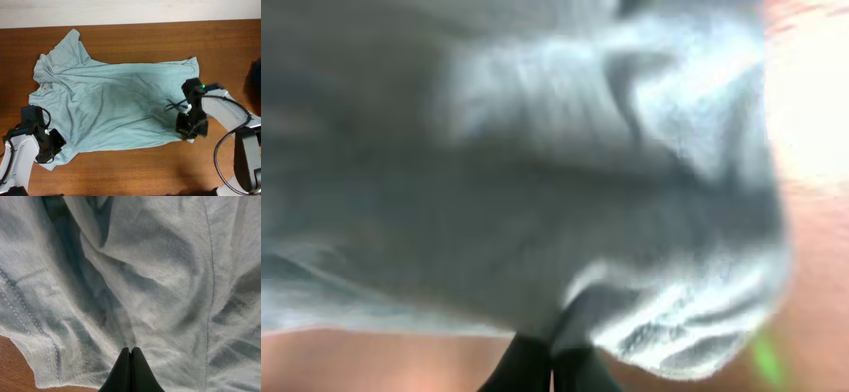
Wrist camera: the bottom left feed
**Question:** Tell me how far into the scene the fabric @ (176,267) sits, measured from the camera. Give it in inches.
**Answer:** The fabric @ (176,267) lies at roughly 4.0 inches from the camera.

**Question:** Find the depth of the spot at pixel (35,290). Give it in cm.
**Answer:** The spot at pixel (35,290) appears at a camera distance of 10.4 centimeters.

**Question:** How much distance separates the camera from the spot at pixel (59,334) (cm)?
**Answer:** The spot at pixel (59,334) has a depth from the camera of 11.5 centimeters.

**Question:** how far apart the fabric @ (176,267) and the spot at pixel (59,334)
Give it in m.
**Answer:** As the crow flies, the fabric @ (176,267) to the spot at pixel (59,334) is 0.085 meters.

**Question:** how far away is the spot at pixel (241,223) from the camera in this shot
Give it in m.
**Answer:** The z-distance from the camera to the spot at pixel (241,223) is 0.093 meters.

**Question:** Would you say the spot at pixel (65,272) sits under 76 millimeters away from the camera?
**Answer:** no

